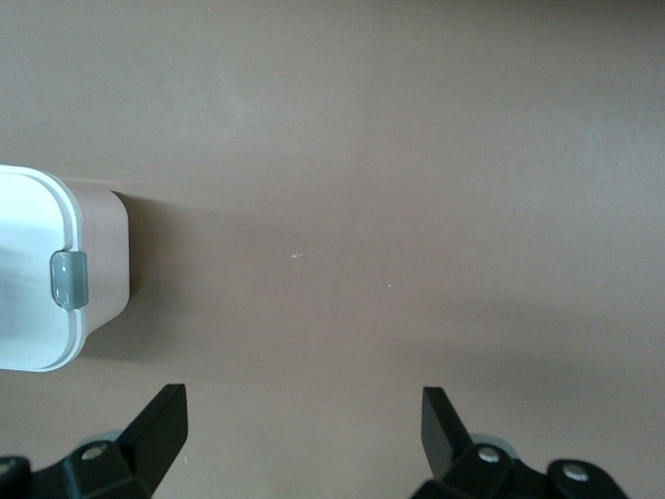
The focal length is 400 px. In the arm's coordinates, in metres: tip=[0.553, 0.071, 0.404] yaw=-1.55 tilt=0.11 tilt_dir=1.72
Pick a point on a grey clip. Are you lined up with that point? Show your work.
Grey clip: pixel (69, 280)
Where the gripper would land: (355, 256)
Offset right in the image ≈ -0.307 m
Offset up in the image ≈ -0.005 m
Image right, in the arm's axes = (cos(yaw), sin(yaw)) = (cos(-1.55), sin(-1.55)) = (0.021, -1.000)
Image up, in the arm's axes = (-sin(yaw), cos(yaw)) = (1.000, 0.021)
Move = offset right × image right + offset up × image up = -0.307 × (0.021, -1.000) + (-0.005) × (1.000, 0.021) = (-0.011, 0.307) m
New position = tip + move = (0.553, 0.071) + (-0.011, 0.307) = (0.542, 0.378) m
Distance to move = √((-0.011)² + 0.307²) = 0.307 m
Lined up (within 0.02 m)? 0.307 ≥ 0.02, so no
